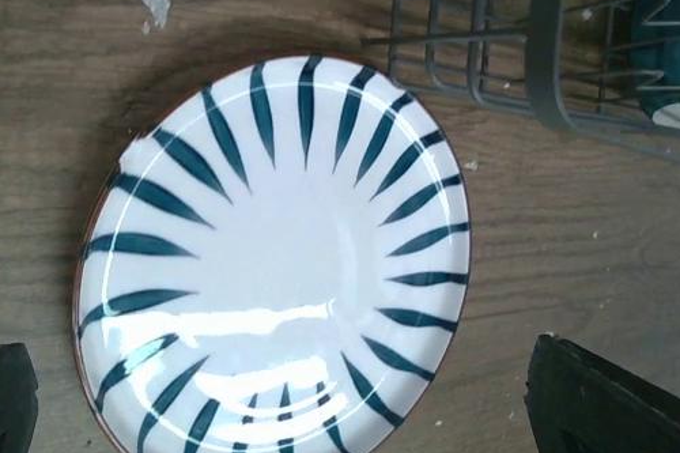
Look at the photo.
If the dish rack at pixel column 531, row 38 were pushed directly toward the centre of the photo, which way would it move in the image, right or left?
Left.
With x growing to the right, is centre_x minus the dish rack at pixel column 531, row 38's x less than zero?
Yes.
